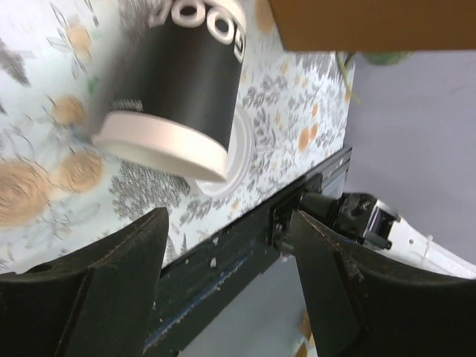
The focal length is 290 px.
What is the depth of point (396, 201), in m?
0.702
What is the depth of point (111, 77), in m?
0.192
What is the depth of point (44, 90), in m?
0.162
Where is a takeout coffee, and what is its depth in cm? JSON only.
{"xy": [169, 119], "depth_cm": 14.1}
